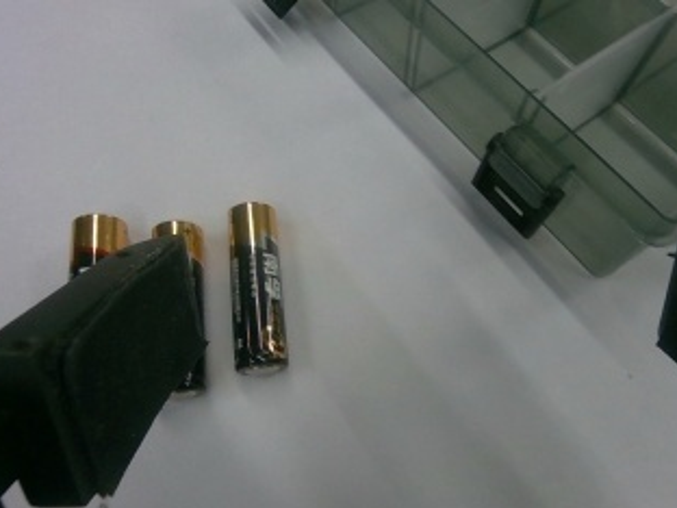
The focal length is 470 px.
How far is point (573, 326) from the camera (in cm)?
14.4
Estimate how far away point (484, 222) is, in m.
0.156
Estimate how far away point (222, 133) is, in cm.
16.3
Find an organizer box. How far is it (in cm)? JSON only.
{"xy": [630, 120], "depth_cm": 17.7}
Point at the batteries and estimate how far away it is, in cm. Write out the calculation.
Pixel: (257, 285)
Opposite edges: (252, 202), (262, 367)
Apparent size = √((262 − 252)² + (367 − 202)²) = 165 px
Actual size ≈ 4.8 cm
Distance from the camera = focal length × actual size ÷ apparent size = 470 × 4.8 ÷ 165 = 13.7 cm
